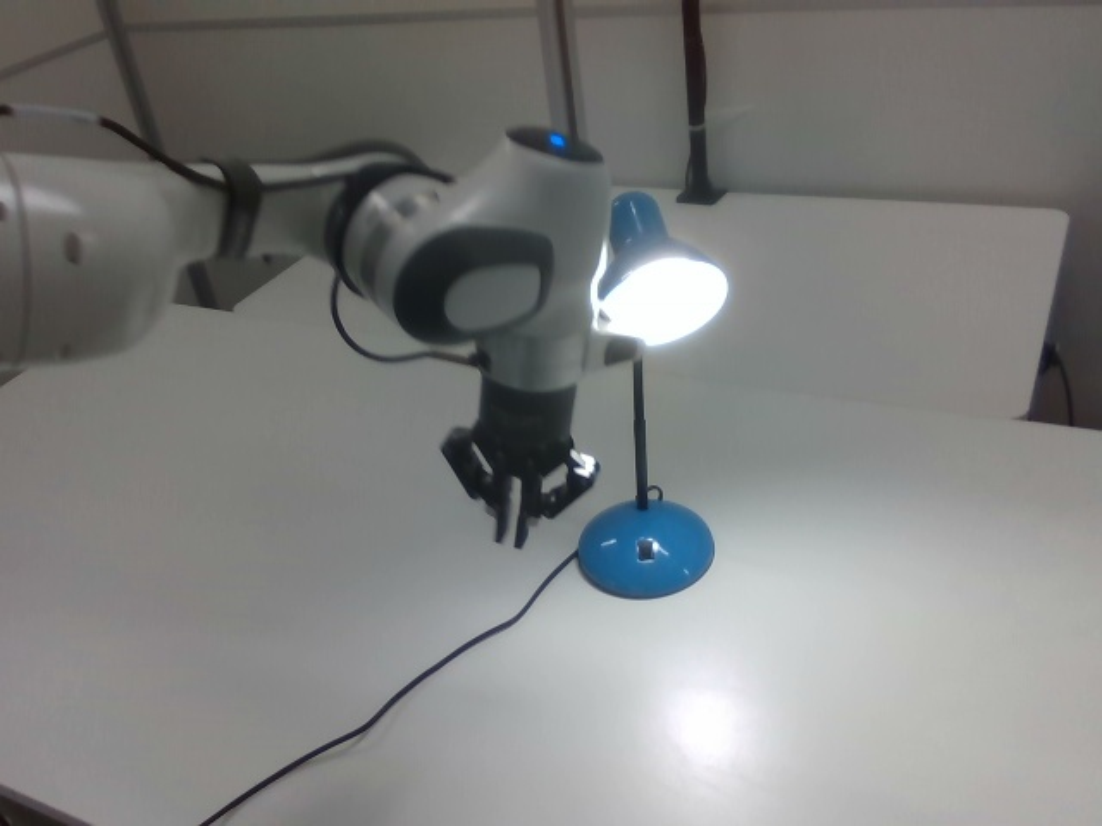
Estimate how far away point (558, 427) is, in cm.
80.0
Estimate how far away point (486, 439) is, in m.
0.84
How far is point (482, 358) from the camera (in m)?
0.77
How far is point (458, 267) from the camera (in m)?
0.64
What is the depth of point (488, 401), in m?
0.79
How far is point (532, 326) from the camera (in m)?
0.73
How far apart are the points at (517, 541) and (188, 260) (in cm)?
36.8
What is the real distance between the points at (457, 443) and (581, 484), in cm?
10.8
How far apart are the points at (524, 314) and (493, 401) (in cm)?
11.7
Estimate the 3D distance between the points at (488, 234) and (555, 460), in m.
0.23
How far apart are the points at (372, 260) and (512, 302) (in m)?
0.09
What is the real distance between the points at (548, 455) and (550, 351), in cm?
11.4
